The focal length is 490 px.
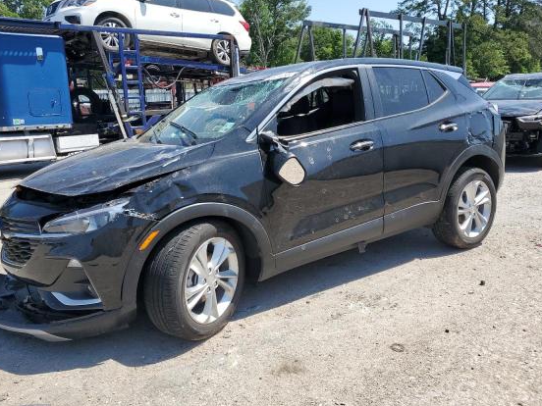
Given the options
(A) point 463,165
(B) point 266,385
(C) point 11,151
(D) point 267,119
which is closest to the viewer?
(B) point 266,385

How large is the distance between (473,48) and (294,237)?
4226 centimetres

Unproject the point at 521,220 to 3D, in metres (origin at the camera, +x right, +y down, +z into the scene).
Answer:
(2.85, 0.20, 5.71)

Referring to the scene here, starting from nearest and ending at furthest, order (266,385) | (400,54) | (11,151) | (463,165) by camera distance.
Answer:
(266,385), (463,165), (11,151), (400,54)

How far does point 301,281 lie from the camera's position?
4038 millimetres

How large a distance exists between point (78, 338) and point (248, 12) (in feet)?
137

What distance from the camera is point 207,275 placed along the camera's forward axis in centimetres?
303

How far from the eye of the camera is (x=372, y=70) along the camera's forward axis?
13.2 ft

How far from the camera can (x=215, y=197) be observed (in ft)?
9.88

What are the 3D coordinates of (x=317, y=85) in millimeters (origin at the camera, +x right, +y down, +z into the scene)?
(352, -888, 3771)

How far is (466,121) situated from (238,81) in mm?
2073

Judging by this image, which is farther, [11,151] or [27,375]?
[11,151]

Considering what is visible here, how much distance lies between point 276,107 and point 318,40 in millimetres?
34520

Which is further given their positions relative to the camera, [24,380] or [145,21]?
[145,21]

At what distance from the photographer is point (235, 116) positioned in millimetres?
3504

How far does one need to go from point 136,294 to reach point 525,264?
330 centimetres

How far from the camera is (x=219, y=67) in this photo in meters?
12.5

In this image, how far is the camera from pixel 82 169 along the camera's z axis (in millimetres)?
3101

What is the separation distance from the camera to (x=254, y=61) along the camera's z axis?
135 ft

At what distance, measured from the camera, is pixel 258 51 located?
41.3 metres

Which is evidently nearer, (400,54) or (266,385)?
(266,385)

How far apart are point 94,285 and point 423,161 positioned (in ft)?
9.15

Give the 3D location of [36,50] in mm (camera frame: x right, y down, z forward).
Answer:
(-4516, -2943, 9428)
